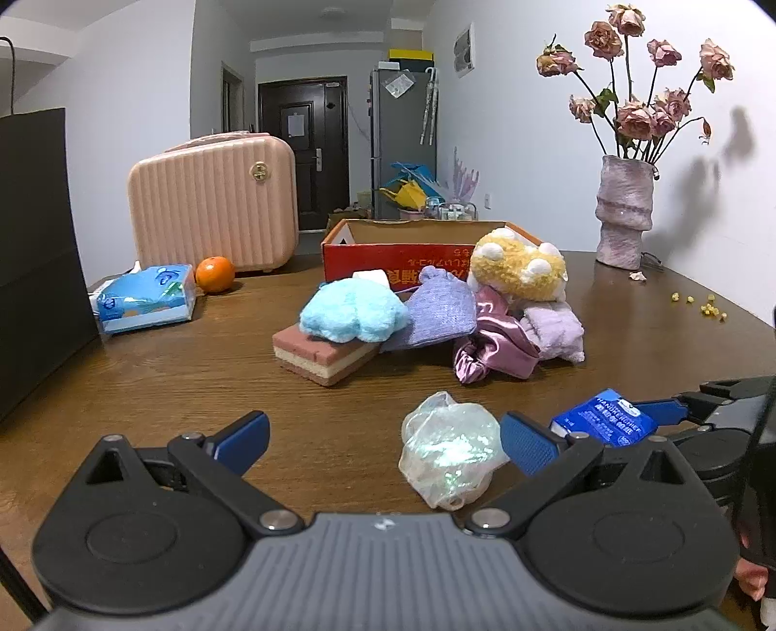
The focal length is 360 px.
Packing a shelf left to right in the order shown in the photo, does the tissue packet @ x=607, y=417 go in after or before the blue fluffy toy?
after
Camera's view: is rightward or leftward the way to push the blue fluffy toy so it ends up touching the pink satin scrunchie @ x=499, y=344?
rightward
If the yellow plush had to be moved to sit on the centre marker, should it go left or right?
left
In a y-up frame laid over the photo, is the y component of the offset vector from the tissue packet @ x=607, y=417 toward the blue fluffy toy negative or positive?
positive
